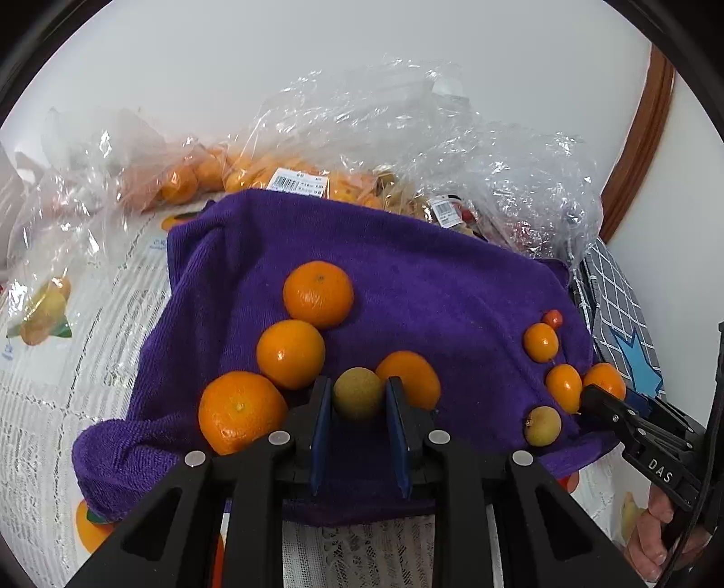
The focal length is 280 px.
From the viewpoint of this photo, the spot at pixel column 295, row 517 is 0.093 m away.
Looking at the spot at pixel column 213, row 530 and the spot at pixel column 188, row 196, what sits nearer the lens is the spot at pixel column 213, row 530.
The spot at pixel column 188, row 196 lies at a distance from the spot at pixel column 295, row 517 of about 0.284 m.
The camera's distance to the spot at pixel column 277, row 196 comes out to 0.204 m.
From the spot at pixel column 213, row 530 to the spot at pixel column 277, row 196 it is 0.219 m.
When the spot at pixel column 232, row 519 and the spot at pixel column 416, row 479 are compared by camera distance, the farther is the spot at pixel column 416, row 479.
